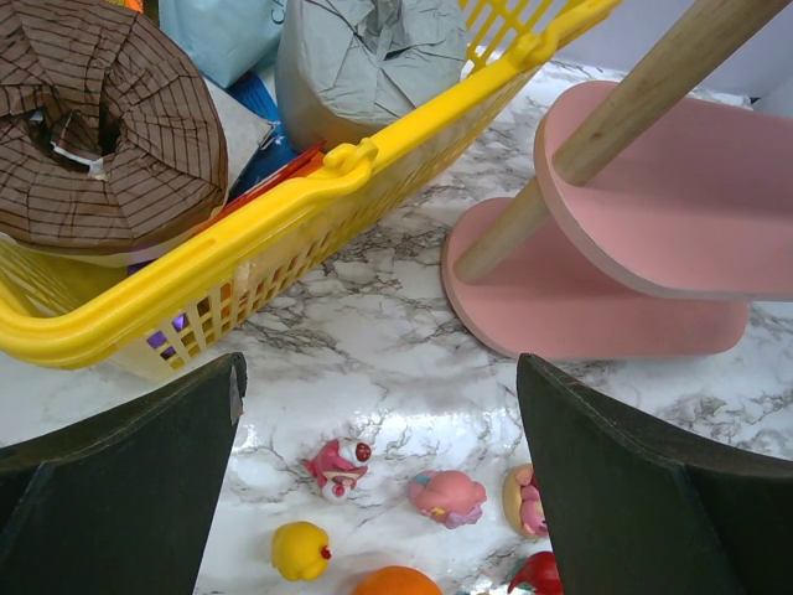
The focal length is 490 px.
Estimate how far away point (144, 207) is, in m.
0.209
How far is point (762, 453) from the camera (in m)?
0.545
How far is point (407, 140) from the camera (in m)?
0.241
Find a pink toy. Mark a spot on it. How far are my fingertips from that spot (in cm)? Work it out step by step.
Where the fingertips would meet: at (378, 364), depth: about 14.9 cm
Pink toy: at (447, 496), depth: about 36.4 cm
Ahead = object depth - fingertip depth = 36.4 - 14.9 = 21.5 cm
Right of the fingertips: about 4.3 cm
Down from the fingertips: about 12.6 cm
Distance = sqrt(ahead^2 + right^2 + down^2) = sqrt(21.5^2 + 4.3^2 + 12.6^2) = 25.3 cm
